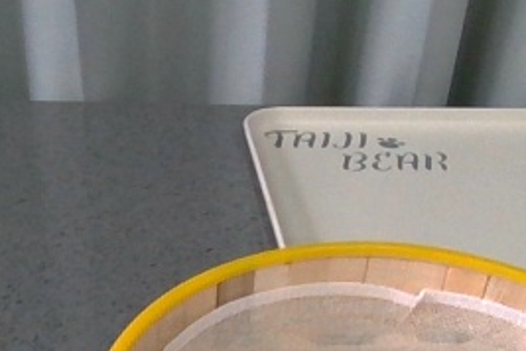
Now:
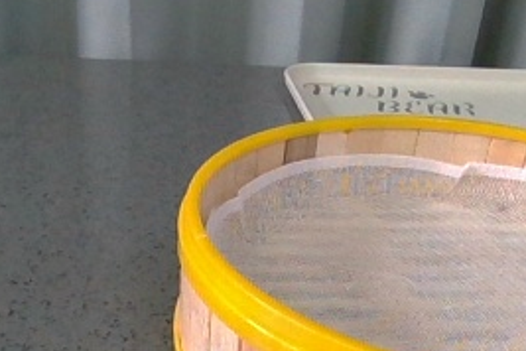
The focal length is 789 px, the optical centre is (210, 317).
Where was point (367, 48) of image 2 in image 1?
[337, 80]
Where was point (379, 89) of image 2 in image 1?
[346, 136]
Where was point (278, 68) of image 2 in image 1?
[242, 109]
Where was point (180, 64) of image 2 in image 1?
[135, 106]
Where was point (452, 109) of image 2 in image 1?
[423, 162]
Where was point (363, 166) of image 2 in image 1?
[307, 299]
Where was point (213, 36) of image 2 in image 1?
[172, 73]
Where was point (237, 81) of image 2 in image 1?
[195, 129]
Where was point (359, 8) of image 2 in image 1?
[326, 41]
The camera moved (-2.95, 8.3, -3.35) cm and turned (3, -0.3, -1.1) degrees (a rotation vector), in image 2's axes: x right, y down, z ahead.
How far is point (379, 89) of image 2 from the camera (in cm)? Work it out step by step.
Match in image 1: (346, 136)
Lens distortion: small
Without the rotation = (346, 136) rotated by (-3, 0.3, 1.1) degrees = (352, 182)
Parallax in y = 182 - 89 = 93 px
Pixels from centre = 182 - 317 = -135 px
Depth = (focal length * move down - pixels from centre * move ahead) / parallax = (789 * 8.3 - (-135) * (-3.35)) / 93 = (6548.7 - 452.25) / 93 = 6096.45 / 93 = 65.6 cm
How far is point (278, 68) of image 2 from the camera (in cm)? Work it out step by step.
Match in image 1: (242, 109)
Lens distortion: small
Without the rotation = (242, 109) rotated by (-3, 0.3, 1.1) degrees = (249, 153)
Parallax in y = 153 - 68 = 85 px
Pixels from centre = 153 - 317 = -164 px
Depth = (focal length * move down - pixels from centre * move ahead) / parallax = (789 * 8.3 - (-164) * (-3.35)) / 85 = (6548.7 - 549.4) / 85 = 5999.3 / 85 = 70.6 cm
